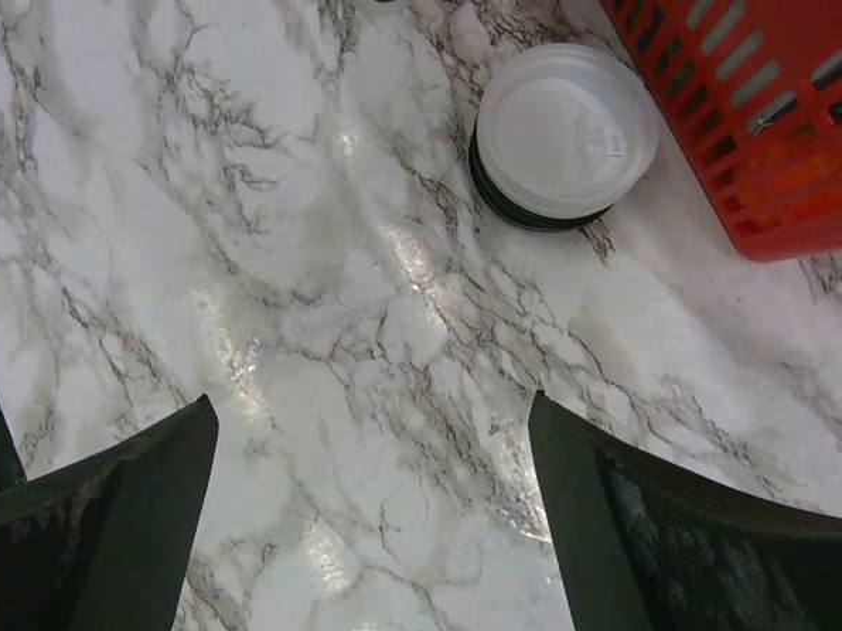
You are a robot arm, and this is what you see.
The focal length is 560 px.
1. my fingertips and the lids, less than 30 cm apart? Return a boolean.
True
